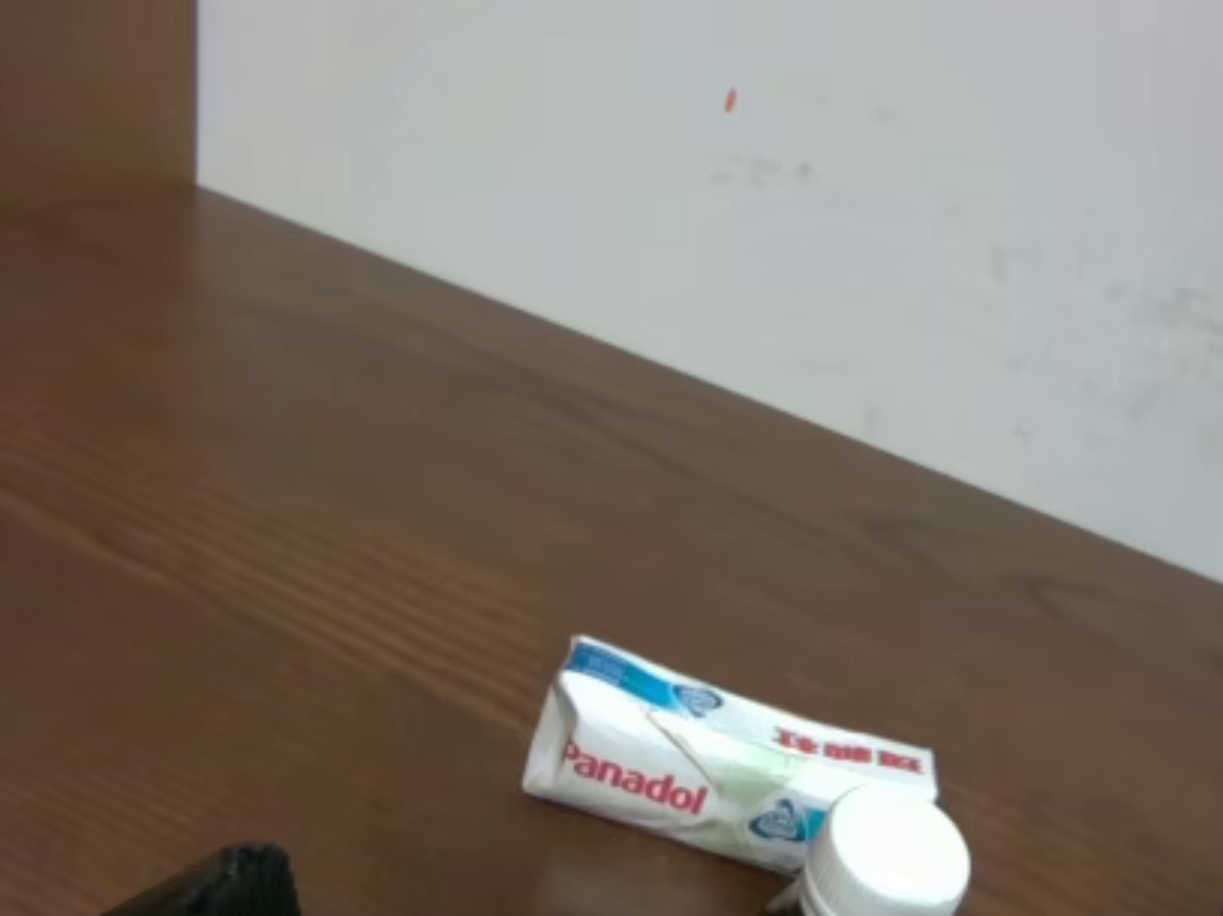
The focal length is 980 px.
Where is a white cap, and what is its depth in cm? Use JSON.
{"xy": [890, 866], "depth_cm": 18.4}
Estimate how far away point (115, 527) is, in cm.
36.9
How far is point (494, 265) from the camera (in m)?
0.65
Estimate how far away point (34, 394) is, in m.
0.43
